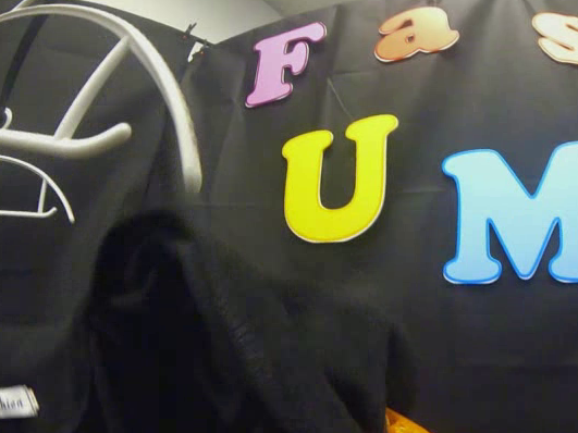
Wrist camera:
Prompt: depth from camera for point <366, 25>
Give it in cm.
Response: around 80.4cm

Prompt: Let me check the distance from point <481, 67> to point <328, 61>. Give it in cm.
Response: around 38.7cm

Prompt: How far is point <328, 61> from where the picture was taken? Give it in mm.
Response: around 836mm

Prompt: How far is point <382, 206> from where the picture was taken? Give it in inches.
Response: around 26.1in

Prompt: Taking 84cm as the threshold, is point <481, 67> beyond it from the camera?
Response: no

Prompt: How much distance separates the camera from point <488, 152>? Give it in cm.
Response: around 56.6cm

